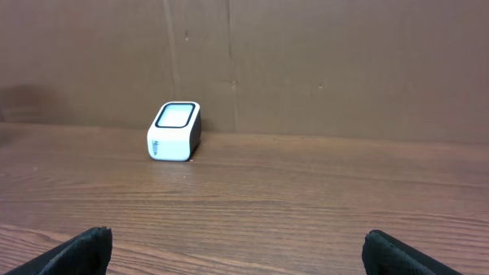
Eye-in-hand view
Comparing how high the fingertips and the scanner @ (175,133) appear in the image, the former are lower.
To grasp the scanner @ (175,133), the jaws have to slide left.
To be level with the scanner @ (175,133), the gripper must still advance 0.40 m.
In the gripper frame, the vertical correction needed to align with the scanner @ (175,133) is 0.12 m down.
